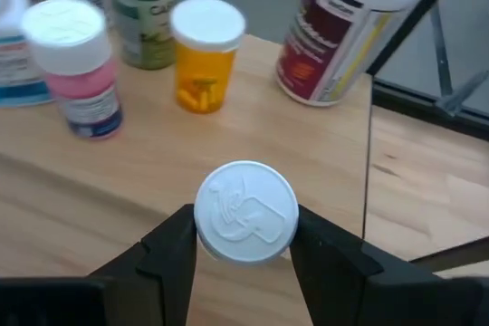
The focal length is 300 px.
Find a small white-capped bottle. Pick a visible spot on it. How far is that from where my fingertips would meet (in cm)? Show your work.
Where the fingertips would meet: pixel (248, 215), depth ≈ 10.9 cm
Small white-capped bottle: pixel (246, 213), depth ≈ 9.1 cm
Ahead = object depth − fingertip depth = 9.1 − 10.9 = -1.8 cm
Right of the fingertips ≈ -0.2 cm
Down from the fingertips ≈ -0.4 cm
Straight-line distance = √(ahead² + right² + down²) = √((-1.8)² + (-0.2)² + (-0.4)²) = 1.9 cm
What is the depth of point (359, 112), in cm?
24.5
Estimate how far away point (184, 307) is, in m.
0.08
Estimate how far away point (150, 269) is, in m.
0.06
